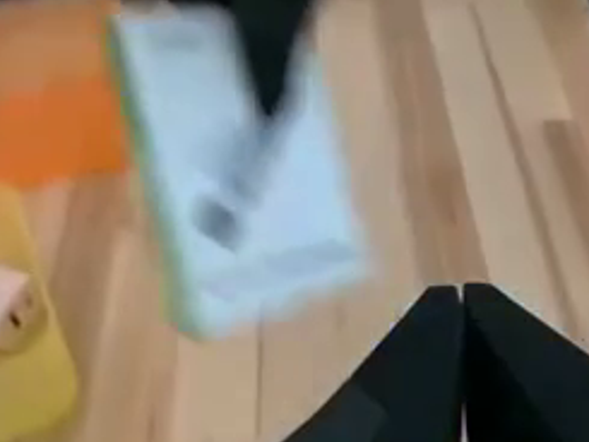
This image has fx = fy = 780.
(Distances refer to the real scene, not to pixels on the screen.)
Q1. What distance separates the point at 530,239 from the point at 183,260? Answer in a sentence.
A1. The estimated distance from the point at 183,260 to the point at 530,239 is 25.7 cm.

Q2. i need the depth for the point at 554,193
Answer in a sentence.
A2. In camera coordinates, the point at 554,193 has a depth of 49.9 cm.

Q3. Range to the point at 568,416? Answer in a sentence.
A3. From where the picture was taken, the point at 568,416 is about 6.6 cm away.

Q4. Tell me the distance between the camera and the point at 140,402. Answer in a sentence.
A4. In camera coordinates, the point at 140,402 has a depth of 42.8 cm.

Q5. Distance, the point at 140,402 to the point at 568,416? Reply in plain English.
A5. Straight-line distance, the point at 140,402 to the point at 568,416: 38.5 cm.

